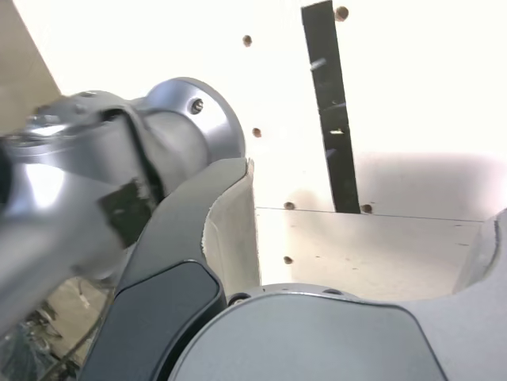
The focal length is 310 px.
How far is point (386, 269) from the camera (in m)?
0.260
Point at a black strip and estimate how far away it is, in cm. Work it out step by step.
Pixel: (333, 111)
Opposite edges: (319, 110), (345, 106)
Size in the image = √((345 - 319)² + (110 - 106)²) = 26 px
Actual size ≈ 1.8 cm
Depth = focal length · actual size / size in the image = 310 · 1.8 / 26 = 21.5 cm
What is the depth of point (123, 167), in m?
0.180
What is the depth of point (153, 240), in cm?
8.1
